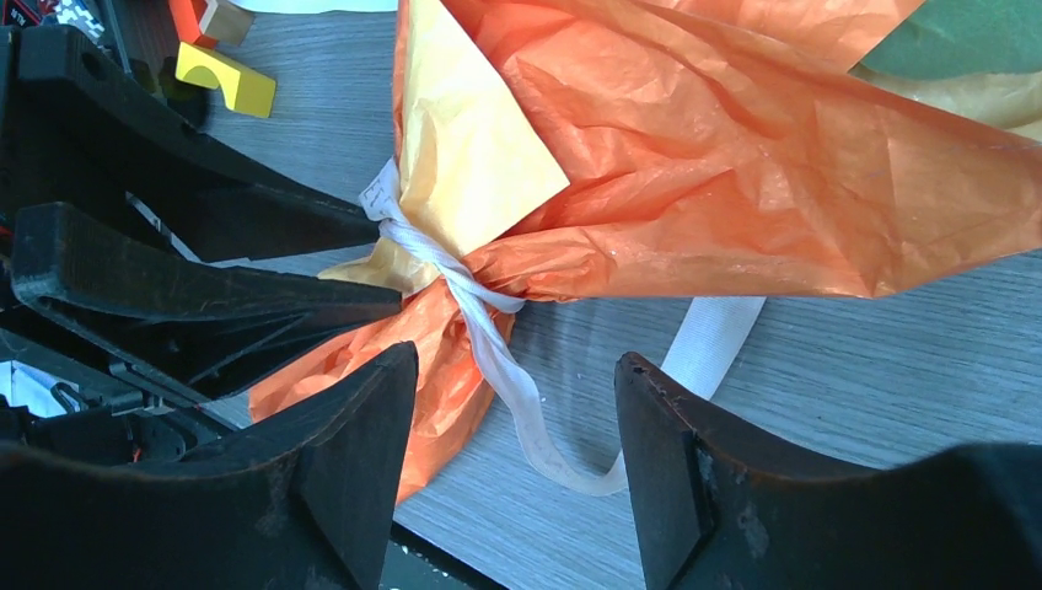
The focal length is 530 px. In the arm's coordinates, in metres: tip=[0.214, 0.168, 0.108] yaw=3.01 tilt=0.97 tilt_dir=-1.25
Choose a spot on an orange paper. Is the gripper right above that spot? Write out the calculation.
Orange paper: pixel (772, 181)
Spot straight below the gripper: (637, 327)
Gap right in the picture ≈ 0.059 m
Gap up in the picture ≈ 0.051 m
Picture right, in the arm's axes = (cos(yaw), sin(yaw)) = (cos(3.01), sin(3.01)) = (-0.991, 0.131)
Picture up, in the arm's axes = (-sin(yaw), cos(yaw)) = (-0.131, -0.991)
Move = gap right × picture right + gap up × picture up = 0.059 × (-0.991, 0.131) + 0.051 × (-0.131, -0.991) = (-0.065, -0.043) m
Target = tip + move = (0.214, 0.168) + (-0.065, -0.043) = (0.149, 0.125) m
Length of the move = √((-0.065)² + (-0.043)²) = 0.078 m
Lined up (within 0.02 m)? 0.078 ≥ 0.02, so no
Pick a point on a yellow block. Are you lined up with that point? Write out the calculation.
Yellow block: pixel (208, 70)
Spot straight below the gripper: (637, 327)
Gap right in the picture ≈ -0.289 m
Gap up in the picture ≈ 0.156 m
Picture right, in the arm's axes = (cos(yaw), sin(yaw)) = (cos(3.01), sin(3.01)) = (-0.991, 0.131)
Picture up, in the arm's axes = (-sin(yaw), cos(yaw)) = (-0.131, -0.991)
Move = gap right × picture right + gap up × picture up = -0.289 × (-0.991, 0.131) + 0.156 × (-0.131, -0.991) = (0.266, -0.192) m
Target = tip + move = (0.214, 0.168) + (0.266, -0.192) = (0.480, -0.024) m
Length of the move = √(0.266² + (-0.192)²) = 0.328 m
Lined up (within 0.02 m)? 0.328 ≥ 0.02, so no
